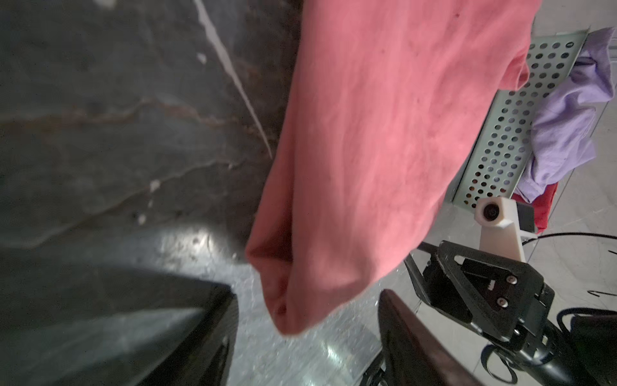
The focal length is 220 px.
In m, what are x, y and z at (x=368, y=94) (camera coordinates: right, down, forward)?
(0.020, -0.028, 0.073)

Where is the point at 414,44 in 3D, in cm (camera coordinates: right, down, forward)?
(4.6, -5.6, 9.3)

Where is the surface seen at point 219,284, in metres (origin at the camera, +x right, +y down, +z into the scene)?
(-0.037, 0.039, 0.089)

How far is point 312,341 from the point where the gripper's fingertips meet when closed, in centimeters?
10.5

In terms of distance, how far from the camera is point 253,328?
114 mm

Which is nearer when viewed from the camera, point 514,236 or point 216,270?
point 216,270

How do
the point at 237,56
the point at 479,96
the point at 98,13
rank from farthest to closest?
the point at 479,96 > the point at 237,56 > the point at 98,13

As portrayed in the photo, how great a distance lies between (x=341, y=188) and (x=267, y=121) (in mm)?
36

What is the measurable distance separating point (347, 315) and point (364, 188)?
18.1 centimetres

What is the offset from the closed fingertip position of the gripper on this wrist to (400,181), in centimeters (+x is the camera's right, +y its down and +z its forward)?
(4.4, -5.2, 0.8)

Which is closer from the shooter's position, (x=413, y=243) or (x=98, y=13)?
(x=98, y=13)

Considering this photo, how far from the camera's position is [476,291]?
0.623 feet

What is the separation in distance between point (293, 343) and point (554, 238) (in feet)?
2.420

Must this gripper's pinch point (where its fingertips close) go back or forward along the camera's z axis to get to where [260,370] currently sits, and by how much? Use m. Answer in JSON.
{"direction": "forward", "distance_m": 0.039}

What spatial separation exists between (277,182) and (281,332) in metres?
0.053

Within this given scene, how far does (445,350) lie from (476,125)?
134 mm

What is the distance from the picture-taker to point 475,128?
0.143 m

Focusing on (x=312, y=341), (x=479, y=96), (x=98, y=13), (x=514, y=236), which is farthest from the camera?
(x=514, y=236)

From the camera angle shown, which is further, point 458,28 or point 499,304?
point 499,304

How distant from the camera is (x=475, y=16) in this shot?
0.115 metres

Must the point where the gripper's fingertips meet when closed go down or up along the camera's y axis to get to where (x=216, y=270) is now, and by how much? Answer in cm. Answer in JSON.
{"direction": "up", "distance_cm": 1.9}

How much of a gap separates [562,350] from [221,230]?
340 mm

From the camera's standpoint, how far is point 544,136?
0.351 metres

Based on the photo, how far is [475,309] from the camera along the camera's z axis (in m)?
0.189

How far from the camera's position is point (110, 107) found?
0.166ft

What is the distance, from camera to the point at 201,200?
7.3 centimetres

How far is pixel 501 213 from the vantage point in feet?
0.807
